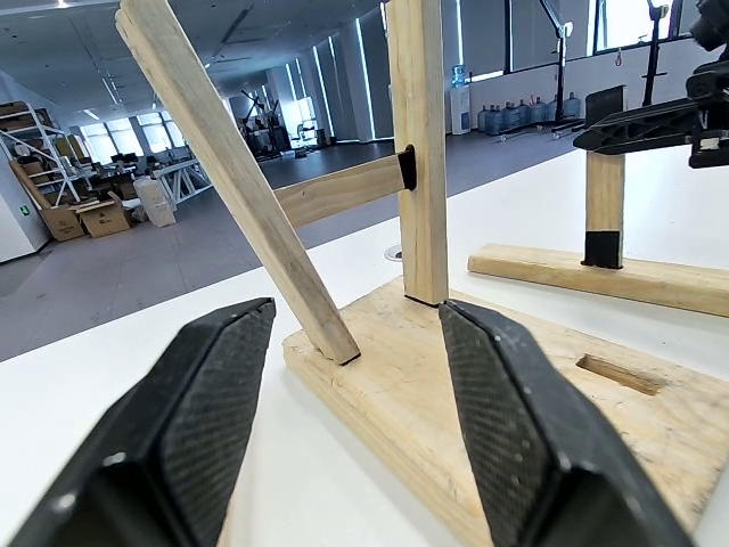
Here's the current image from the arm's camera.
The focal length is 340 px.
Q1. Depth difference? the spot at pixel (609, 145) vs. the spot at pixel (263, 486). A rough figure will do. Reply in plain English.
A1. By about 6 centimetres.

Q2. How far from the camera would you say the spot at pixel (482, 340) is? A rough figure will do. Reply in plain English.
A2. About 7 centimetres.

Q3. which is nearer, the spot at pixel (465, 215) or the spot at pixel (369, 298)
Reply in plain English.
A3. It looks like the spot at pixel (369, 298) is nearer.

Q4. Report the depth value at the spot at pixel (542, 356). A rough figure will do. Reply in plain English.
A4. About 7 centimetres.

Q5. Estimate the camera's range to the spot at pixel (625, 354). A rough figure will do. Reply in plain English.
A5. It's 19 centimetres away.

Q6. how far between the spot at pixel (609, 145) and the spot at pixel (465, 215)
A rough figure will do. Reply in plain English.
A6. Around 28 centimetres.

